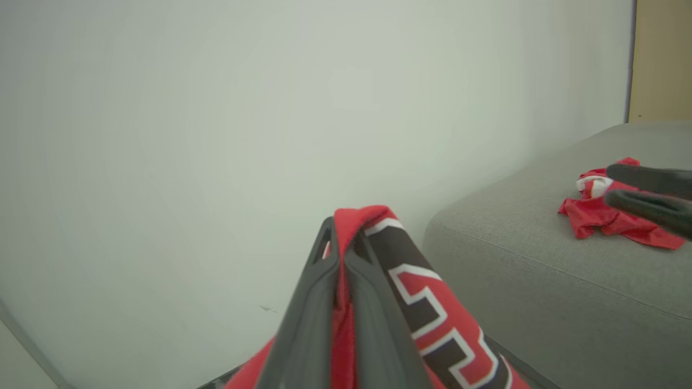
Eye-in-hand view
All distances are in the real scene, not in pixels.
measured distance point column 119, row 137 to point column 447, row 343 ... 29.4 inches.
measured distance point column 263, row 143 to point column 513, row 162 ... 40.9 inches.
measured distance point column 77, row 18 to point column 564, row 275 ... 40.6 inches.
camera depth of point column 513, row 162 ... 44.2 inches.
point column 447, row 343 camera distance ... 3.7 inches.
